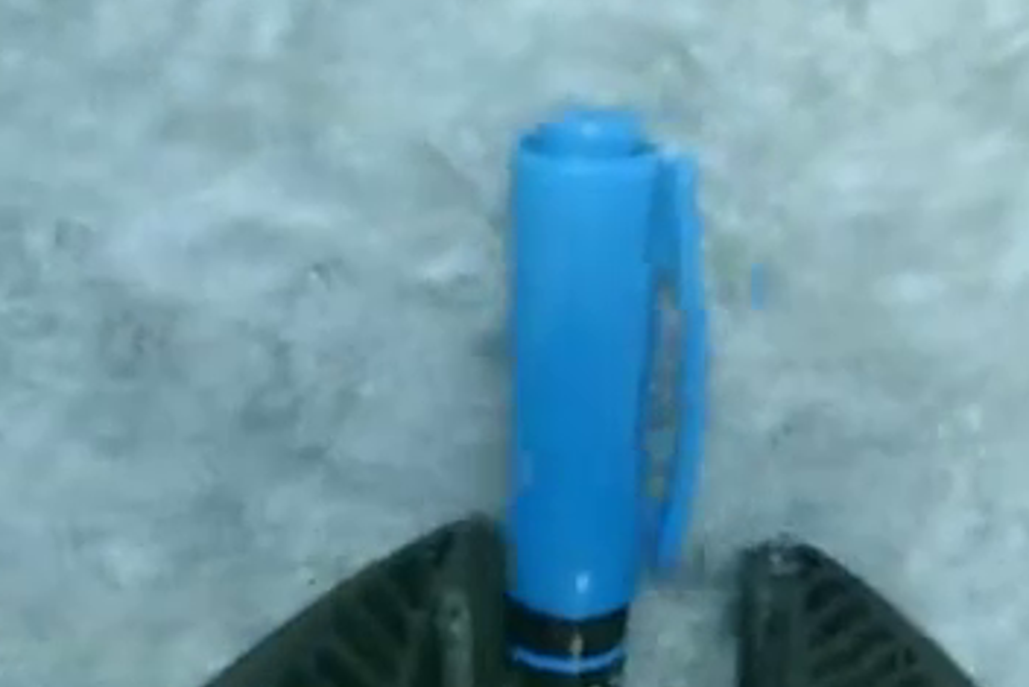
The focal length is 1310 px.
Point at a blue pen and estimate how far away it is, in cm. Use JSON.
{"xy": [606, 223], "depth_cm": 10.4}
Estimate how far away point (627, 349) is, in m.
0.109
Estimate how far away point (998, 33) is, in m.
0.103
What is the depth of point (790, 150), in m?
0.107
